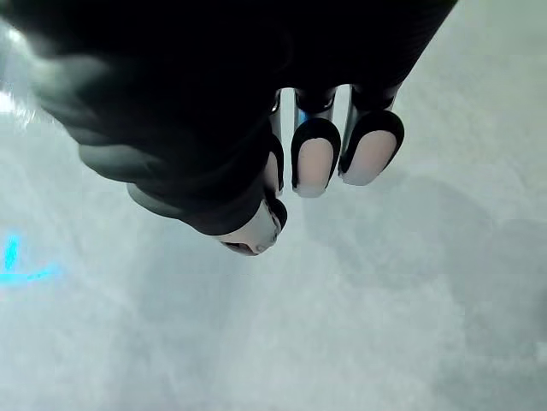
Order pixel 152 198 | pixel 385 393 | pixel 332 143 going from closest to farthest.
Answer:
pixel 152 198, pixel 332 143, pixel 385 393

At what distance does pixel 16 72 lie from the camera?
0.136 m

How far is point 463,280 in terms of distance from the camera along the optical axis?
163 mm

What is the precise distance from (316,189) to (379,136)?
0.031 meters

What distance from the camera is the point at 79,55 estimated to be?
36mm

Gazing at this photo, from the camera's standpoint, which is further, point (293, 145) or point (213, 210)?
point (293, 145)

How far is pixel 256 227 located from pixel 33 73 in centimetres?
6.1

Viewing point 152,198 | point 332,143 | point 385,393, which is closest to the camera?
point 152,198

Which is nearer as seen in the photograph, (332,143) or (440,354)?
(332,143)

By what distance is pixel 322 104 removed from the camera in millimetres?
86

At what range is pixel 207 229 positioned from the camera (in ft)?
0.242

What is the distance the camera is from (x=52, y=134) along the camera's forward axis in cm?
13.9

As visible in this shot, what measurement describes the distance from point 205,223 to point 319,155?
4.8 cm

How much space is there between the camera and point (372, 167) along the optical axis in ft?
0.325

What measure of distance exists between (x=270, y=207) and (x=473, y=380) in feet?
0.618

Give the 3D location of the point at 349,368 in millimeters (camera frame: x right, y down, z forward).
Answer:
(51, 93, 158)

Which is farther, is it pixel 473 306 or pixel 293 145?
pixel 473 306

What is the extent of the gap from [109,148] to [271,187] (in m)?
0.053

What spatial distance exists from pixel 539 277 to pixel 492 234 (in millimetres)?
47

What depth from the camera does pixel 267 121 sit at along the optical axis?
6.1 centimetres

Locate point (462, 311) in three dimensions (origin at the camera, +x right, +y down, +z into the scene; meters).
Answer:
(0.125, 0.061, 0.164)

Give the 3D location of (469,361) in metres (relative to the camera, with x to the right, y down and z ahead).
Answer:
(0.131, 0.094, 0.165)

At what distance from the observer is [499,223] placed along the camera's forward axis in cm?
16.4
